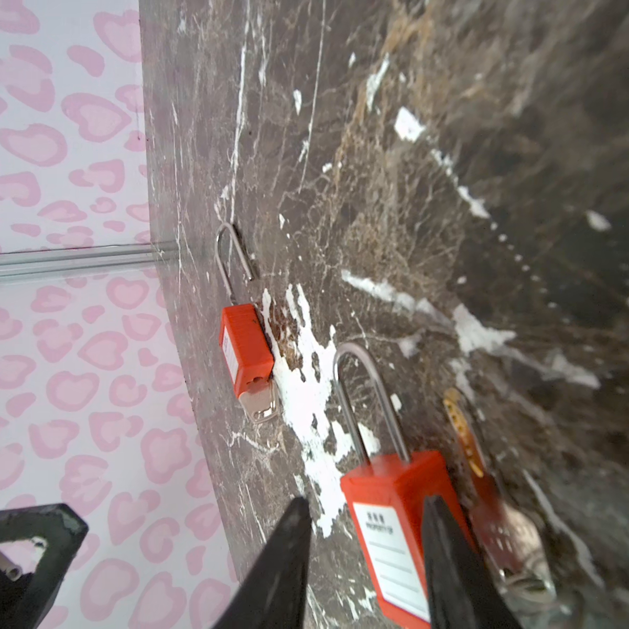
In OpenGL-style texture coordinates with v = 0 at the bottom of the image, which has the greater v, the padlock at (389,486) or the silver shackle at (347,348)? Answer in JSON.

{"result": "the silver shackle"}

If the photo is trimmed a little at a time from the top, which of the silver shackle or the padlock gets cut off first? Answer in JSON.

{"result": "the silver shackle"}

